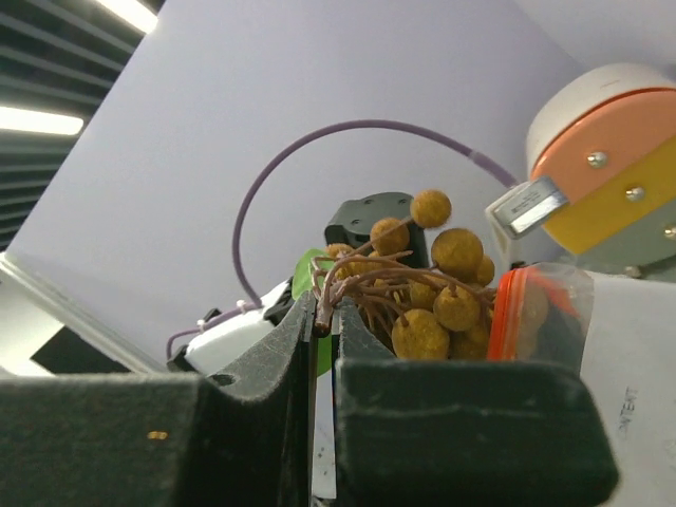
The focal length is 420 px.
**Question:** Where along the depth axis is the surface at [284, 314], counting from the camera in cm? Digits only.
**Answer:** 36.5

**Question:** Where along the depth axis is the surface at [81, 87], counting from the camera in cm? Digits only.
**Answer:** 243.1

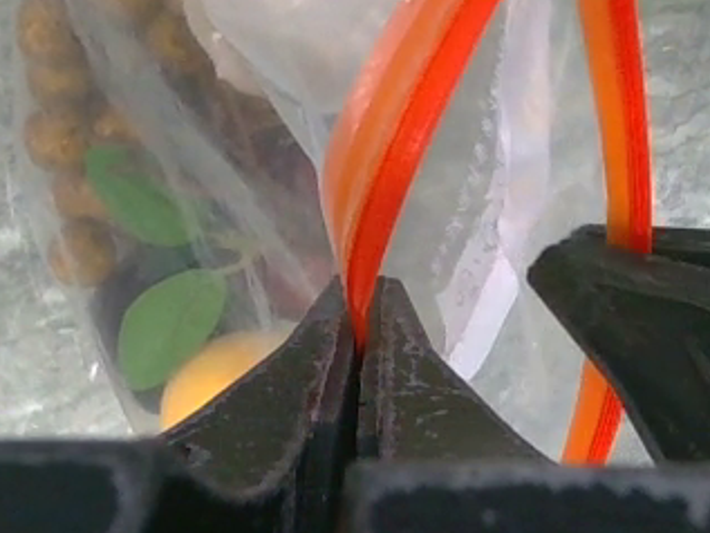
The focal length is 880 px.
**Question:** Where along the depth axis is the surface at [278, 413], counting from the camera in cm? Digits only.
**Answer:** 9.0

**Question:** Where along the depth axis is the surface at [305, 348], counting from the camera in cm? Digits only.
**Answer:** 10.9

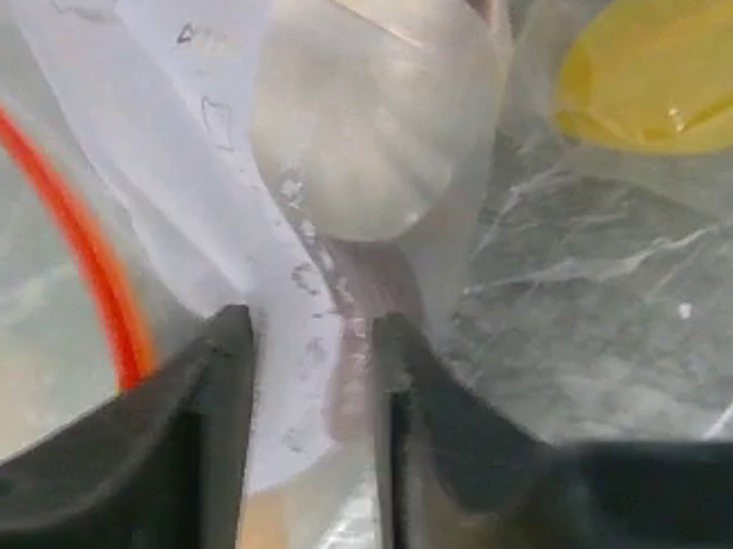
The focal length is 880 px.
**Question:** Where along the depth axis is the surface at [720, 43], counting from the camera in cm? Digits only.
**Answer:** 25.7

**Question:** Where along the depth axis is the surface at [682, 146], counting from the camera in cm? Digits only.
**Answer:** 26.6

